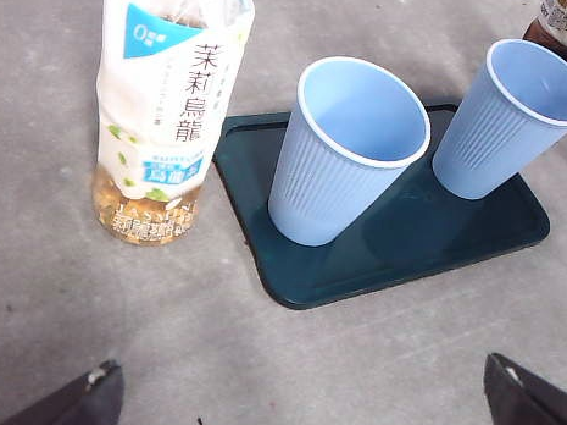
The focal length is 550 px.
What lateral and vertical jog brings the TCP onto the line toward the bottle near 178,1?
Left by 2.1 inches and up by 3.3 inches
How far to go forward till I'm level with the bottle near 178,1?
5.7 inches
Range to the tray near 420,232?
16.8 inches
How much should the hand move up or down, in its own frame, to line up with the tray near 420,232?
Down by 2.9 inches
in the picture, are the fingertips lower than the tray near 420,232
Yes
